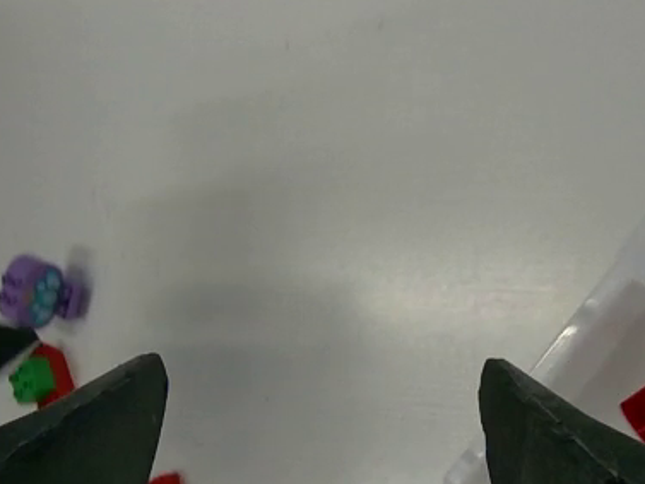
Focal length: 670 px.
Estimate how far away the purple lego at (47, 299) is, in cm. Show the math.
Actual span ≈ 7.1 cm
Opposite edges: (3, 280), (81, 314)
Apparent span = sqrt((81 - 3)^2 + (314 - 280)^2) = 85 px
Distance = focal length * actual span / apparent span = 670 * 7.1 / 85 = 56.0 cm
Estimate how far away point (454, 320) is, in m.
0.416
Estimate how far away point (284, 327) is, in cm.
48.5
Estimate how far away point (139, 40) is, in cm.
60.6
